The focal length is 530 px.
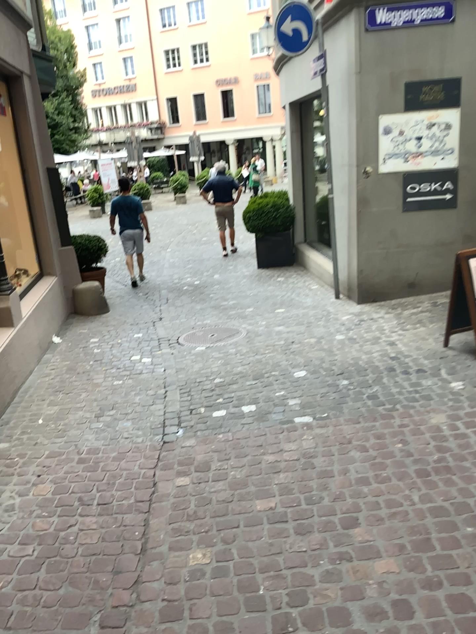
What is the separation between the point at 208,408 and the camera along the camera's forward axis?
385cm

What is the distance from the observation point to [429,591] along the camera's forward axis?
196 cm

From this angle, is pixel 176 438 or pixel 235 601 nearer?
pixel 235 601

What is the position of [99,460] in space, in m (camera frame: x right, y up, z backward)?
(-0.84, -0.92, -3.20)

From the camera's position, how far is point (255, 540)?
237 centimetres

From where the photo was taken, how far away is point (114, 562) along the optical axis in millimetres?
2312

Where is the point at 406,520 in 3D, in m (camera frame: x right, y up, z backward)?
(0.77, -0.95, -2.38)

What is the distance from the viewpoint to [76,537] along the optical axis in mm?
2490

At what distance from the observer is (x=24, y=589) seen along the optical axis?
217cm

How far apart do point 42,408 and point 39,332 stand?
3.82 feet

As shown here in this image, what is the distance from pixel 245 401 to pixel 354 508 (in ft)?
4.91

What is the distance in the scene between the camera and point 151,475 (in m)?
3.00

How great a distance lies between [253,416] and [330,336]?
1.51m

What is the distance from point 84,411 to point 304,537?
2150mm

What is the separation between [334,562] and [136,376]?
8.91ft

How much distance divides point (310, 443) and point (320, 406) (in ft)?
1.72

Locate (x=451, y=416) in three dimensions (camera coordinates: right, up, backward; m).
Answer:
(1.33, -0.66, -3.26)

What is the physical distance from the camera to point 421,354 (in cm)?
426

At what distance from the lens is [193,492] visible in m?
2.80
